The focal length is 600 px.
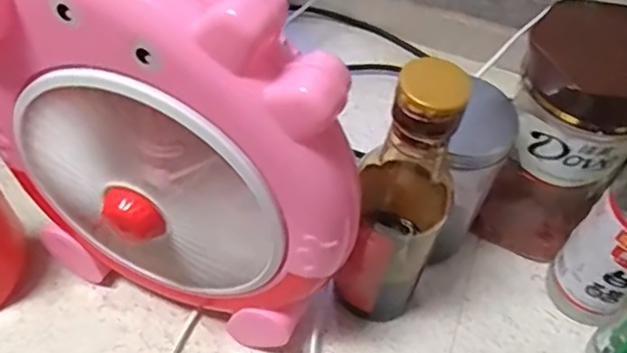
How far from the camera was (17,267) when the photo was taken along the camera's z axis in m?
0.486

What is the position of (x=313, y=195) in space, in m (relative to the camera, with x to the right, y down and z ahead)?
(0.000, 0.010, 0.331)

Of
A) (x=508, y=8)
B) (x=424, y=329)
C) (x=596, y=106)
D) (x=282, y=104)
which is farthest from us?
(x=508, y=8)

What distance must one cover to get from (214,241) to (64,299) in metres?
0.184

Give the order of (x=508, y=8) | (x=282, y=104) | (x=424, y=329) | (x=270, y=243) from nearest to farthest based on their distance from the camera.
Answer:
(x=282, y=104), (x=270, y=243), (x=424, y=329), (x=508, y=8)

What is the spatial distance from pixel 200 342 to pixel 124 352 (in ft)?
0.191

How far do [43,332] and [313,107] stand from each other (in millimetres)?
320

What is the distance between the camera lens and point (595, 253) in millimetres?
450

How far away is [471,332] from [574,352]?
3.31 inches

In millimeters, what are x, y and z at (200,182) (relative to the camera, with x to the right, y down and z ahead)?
(-68, 3, 360)

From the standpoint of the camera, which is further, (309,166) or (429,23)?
(429,23)

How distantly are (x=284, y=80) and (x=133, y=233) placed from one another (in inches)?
5.74

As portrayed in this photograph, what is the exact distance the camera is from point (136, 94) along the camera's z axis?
32.2 cm

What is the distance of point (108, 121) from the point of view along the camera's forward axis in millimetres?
355

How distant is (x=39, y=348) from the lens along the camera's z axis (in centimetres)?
46.4

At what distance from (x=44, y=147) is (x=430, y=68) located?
244mm

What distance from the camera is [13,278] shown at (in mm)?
479

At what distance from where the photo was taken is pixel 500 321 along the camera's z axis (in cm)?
50.1

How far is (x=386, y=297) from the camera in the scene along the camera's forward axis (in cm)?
46.2

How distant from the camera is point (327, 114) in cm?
29.4

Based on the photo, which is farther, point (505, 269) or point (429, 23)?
point (429, 23)

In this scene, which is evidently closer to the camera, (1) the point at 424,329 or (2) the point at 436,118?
(2) the point at 436,118

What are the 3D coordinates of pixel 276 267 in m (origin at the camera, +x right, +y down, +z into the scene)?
(-0.024, 0.058, 0.381)
